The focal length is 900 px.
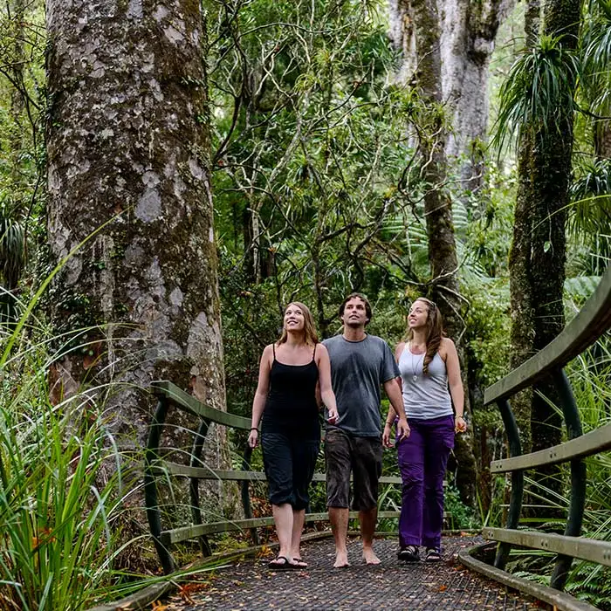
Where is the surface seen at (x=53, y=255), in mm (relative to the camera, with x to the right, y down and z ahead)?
(-1853, -369, 6617)

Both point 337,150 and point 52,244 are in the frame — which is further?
point 337,150

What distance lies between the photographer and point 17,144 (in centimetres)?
1491

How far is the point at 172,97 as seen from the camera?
6883 mm

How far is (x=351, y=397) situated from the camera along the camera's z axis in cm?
685

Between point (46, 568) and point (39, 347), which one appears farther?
point (39, 347)

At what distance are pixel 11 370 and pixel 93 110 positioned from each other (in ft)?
9.01

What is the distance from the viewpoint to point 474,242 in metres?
16.2

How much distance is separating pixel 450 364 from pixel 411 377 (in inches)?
13.5

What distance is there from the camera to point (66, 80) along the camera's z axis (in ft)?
22.3

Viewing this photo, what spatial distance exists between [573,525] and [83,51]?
197 inches

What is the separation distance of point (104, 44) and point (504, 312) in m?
10.7

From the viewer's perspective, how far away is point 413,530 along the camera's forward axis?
6961 mm

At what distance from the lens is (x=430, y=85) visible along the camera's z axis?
14.6m

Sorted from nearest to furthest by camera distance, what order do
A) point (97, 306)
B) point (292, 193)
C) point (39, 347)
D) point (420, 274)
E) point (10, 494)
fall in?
point (10, 494), point (39, 347), point (97, 306), point (292, 193), point (420, 274)

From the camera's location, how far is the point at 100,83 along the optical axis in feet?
22.1

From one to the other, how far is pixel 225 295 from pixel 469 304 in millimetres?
3692

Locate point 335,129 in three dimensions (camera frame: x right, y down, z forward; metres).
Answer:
(0.41, -2.40, 12.28)

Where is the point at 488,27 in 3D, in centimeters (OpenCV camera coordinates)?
(504, -766, 2477)

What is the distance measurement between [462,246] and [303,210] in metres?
4.26

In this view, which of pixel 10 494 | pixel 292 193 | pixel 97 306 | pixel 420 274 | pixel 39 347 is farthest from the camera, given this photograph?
pixel 420 274

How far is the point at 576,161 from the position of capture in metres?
13.8

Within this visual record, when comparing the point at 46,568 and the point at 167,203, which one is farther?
the point at 167,203
